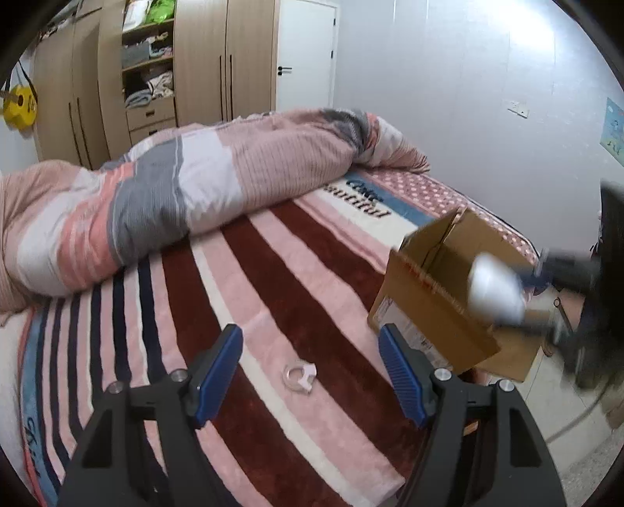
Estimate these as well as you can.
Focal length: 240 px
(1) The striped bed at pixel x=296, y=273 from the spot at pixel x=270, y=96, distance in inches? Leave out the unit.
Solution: 79.4
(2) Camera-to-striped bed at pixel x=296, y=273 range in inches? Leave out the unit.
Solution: 16.9
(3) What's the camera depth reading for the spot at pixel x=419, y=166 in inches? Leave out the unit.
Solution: 33.8
